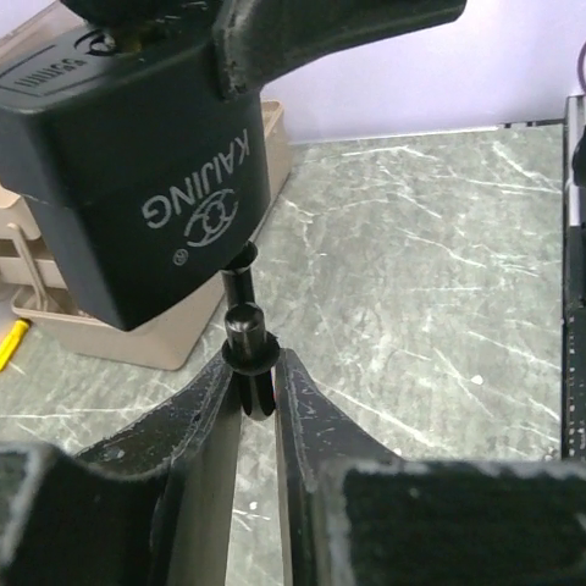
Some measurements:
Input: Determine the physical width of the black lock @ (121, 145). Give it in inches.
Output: approx. 1.6 in
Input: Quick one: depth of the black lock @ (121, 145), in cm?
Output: approx. 8.0 cm
